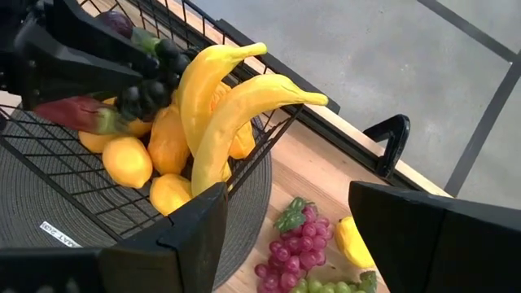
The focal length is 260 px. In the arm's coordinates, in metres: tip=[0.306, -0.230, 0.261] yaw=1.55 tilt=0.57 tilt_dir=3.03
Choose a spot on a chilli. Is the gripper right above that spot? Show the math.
Chilli: pixel (77, 113)
Going straight down, the gripper lands at: (262, 200)
Gap right in the picture ~ -0.209 m
Gap up in the picture ~ 0.093 m
Picture right, in the arm's axes = (cos(yaw), sin(yaw)) = (cos(1.55), sin(1.55)) = (0.021, 1.000)
Picture up, in the arm's axes = (-sin(yaw), cos(yaw)) = (-1.000, 0.021)
Move = gap right * picture right + gap up * picture up = -0.209 * (0.021, 1.000) + 0.093 * (-1.000, 0.021) = (-0.097, -0.207) m
Goal = tip + move = (0.306, -0.230) + (-0.097, -0.207) = (0.209, -0.437) m
Length of the move = sqrt((-0.097)**2 + (-0.207)**2) = 0.229 m
Lined up (within 0.02 m)? 0.229 >= 0.02, so no
